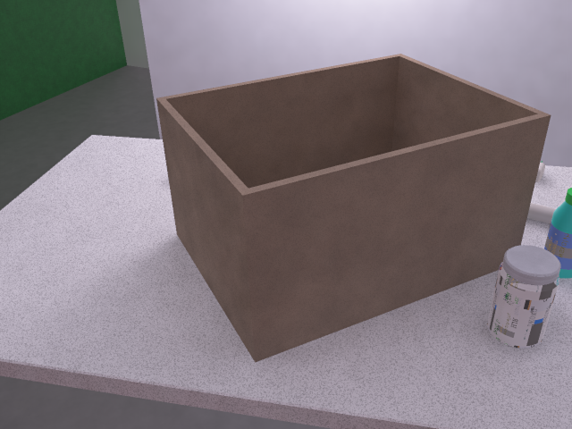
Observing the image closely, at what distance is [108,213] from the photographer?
943 mm

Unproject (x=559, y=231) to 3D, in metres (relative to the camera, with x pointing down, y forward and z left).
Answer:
(0.021, 0.740, -0.355)

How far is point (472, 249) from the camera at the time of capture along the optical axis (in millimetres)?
739

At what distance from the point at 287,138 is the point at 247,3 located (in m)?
0.610

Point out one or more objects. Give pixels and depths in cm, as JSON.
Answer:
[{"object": "jar", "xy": [524, 296], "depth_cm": 61.7}]

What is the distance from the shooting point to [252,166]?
0.876 meters

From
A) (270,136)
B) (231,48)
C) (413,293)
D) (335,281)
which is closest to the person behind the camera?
(335,281)

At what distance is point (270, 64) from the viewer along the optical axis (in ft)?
4.640

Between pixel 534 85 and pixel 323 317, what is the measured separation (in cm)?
92.6

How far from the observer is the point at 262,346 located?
25.43 inches

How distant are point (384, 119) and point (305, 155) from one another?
0.153m

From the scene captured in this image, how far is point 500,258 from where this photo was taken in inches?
30.57

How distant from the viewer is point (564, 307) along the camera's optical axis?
71.9 cm

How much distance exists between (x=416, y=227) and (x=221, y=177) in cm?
24.0

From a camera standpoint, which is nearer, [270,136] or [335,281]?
[335,281]

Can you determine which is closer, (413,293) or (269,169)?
(413,293)

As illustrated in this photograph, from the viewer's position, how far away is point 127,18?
4.546 m

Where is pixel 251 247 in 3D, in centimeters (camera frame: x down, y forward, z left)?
(3.3, 57.2, 3.4)
